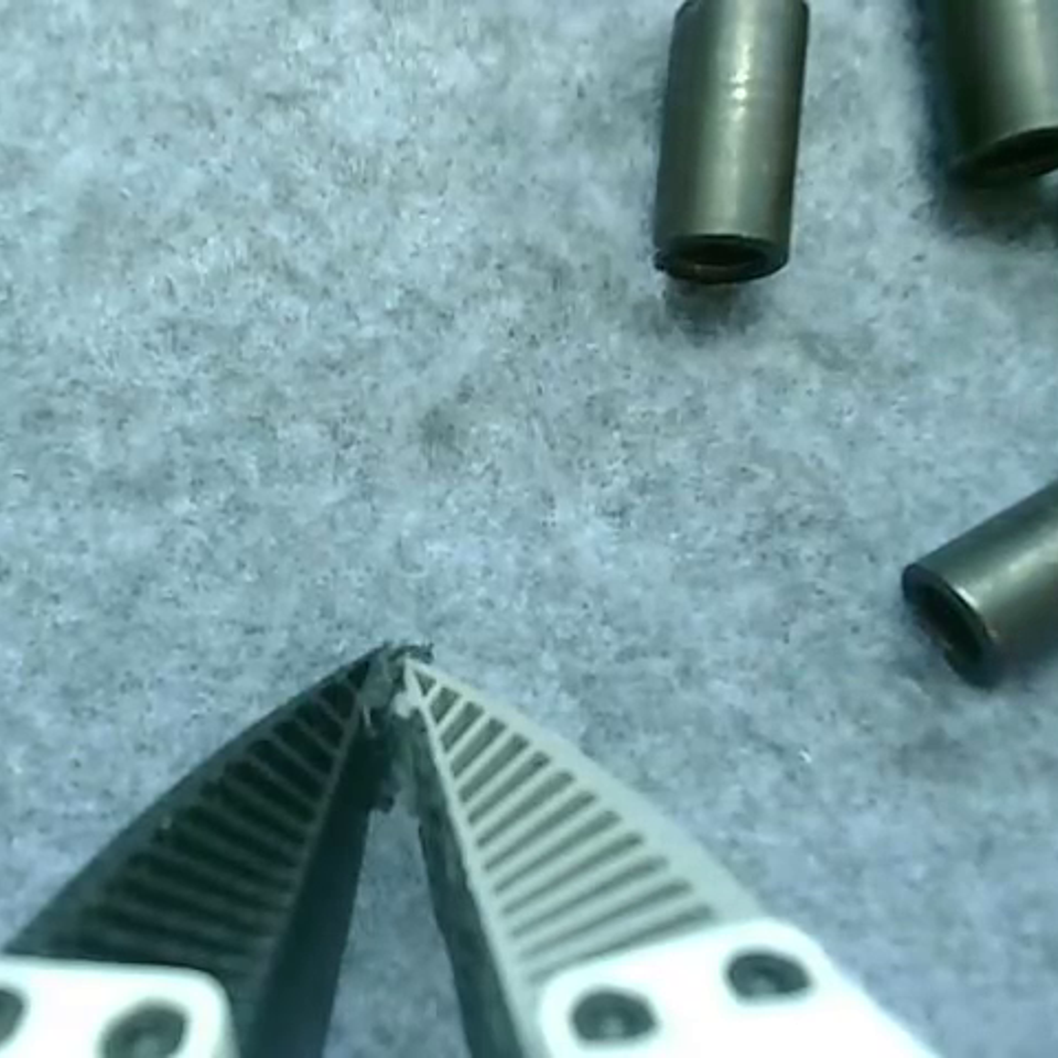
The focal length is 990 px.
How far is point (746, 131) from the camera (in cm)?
12.7
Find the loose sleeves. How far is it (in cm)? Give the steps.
Pixel: (730, 137)
Edges: (662, 134), (796, 145)
Apparent size = √((796 - 662)² + (145 - 134)²) = 134 px
Real size ≈ 1.7 cm
Distance from the camera = focal length × real size / apparent size = 990 × 1.7 / 134 = 12.6 cm
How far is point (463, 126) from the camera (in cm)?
14.3
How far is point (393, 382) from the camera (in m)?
0.140
